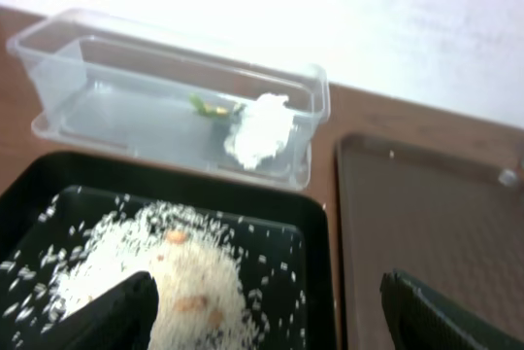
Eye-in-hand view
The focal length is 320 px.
Input: Based on this wrist cam shot, is the black tray seen at (7, 231) left of where the TCP is now? (Y/N)
Output: Y
Input: Tell me the sideways offset of the brown serving tray seen at (444, 219) relative to the end effector. Answer in m.
Output: Right 0.221m
Input: With 0.5m more along my pointing direction, would I still be short of the brown serving tray seen at (444, 219)? (Y/N)
Output: N
